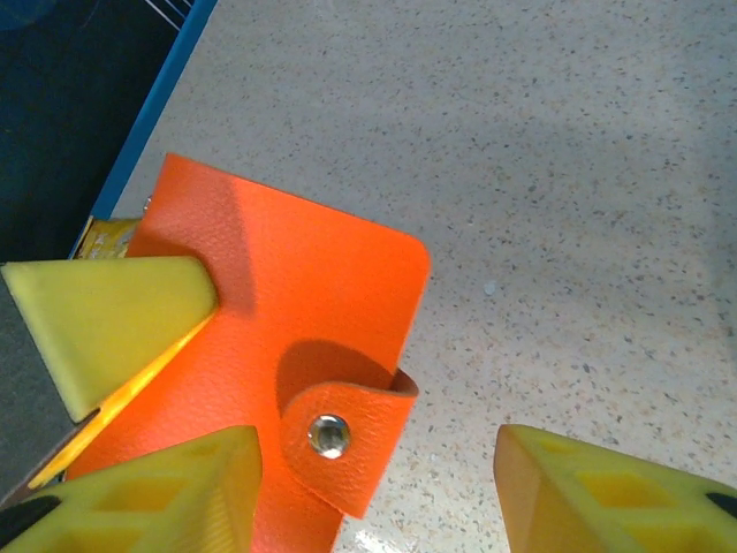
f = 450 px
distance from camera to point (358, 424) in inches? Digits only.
4.1
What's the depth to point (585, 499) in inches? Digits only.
2.4
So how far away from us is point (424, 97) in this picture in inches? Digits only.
14.0
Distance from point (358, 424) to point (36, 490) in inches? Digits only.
2.8
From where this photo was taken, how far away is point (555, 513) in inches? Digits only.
2.5
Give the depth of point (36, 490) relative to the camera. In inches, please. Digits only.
3.9
